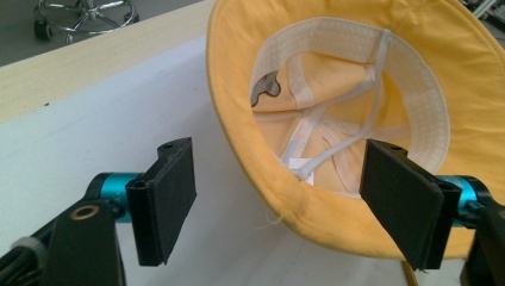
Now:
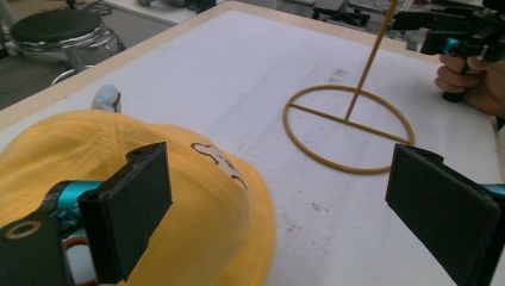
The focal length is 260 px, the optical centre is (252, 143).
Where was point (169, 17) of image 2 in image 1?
out of view
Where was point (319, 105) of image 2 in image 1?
hidden
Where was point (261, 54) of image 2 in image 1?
hidden
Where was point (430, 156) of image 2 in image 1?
on the gripper
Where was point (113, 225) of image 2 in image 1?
on the gripper
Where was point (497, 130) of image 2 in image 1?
out of view
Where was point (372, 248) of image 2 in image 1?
out of view
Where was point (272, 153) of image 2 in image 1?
out of view
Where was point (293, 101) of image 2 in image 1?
hidden
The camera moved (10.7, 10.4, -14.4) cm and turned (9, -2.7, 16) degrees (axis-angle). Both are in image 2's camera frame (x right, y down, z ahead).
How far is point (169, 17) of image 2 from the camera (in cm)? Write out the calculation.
In image 1: out of view, so can't triangulate
Estimated depth ≈ 204.8 cm
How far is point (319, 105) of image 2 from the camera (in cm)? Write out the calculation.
In image 1: hidden, so can't triangulate
Estimated depth ≈ 35.2 cm
